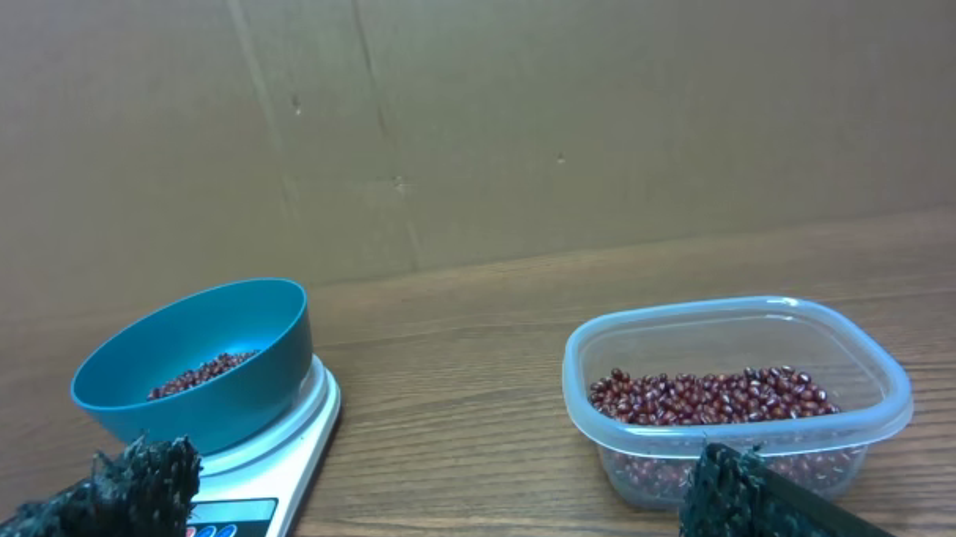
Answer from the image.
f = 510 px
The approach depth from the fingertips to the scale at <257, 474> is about 18.6 centimetres.
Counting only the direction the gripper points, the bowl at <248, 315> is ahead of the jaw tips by 32.3 centimetres.
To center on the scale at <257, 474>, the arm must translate left.
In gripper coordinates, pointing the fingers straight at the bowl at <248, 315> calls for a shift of 17.8 centimetres left and 14.3 centimetres down.
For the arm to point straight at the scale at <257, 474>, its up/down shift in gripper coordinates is 19.0 centimetres down.
